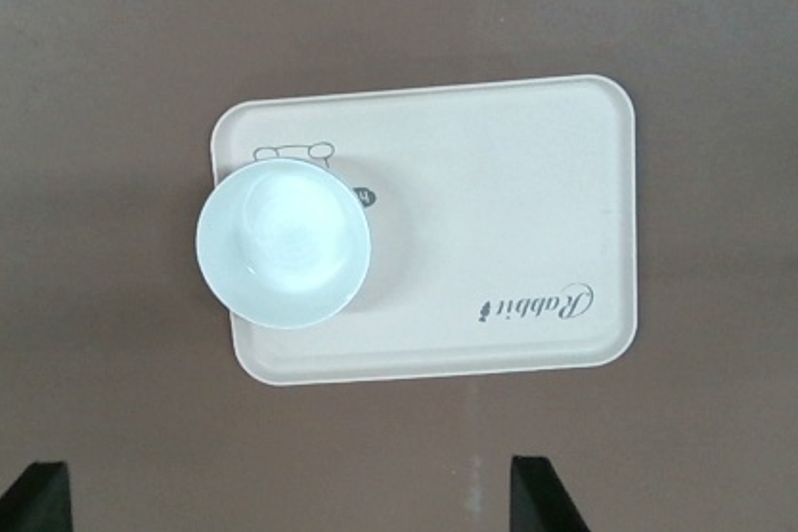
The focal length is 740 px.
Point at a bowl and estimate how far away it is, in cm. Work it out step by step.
Position in the image: (282, 242)
Endpoints: (196, 243), (370, 243)
Span in the image = 370 - 196 = 174 px
Real span ~ 12.0 cm
Depth = focal length * real span / span in the image = 740 * 12.0 / 174 = 51.0 cm
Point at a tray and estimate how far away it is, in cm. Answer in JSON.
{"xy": [525, 222], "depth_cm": 55.0}
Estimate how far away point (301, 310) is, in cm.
53.3
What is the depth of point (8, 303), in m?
0.581
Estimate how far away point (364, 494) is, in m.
0.599
